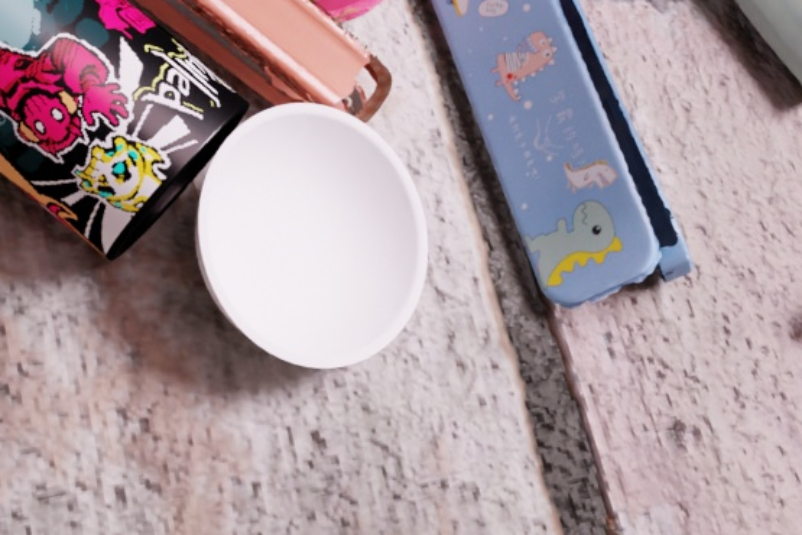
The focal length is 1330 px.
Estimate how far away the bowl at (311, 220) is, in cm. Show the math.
Endpoints: (308, 102), (308, 368)
Real span ≈ 11.2 cm
Span in the image = 368 − 102 = 266 px
Depth = focal length × real span ÷ span in the image = 1330 × 11.2 ÷ 266 = 56.0 cm
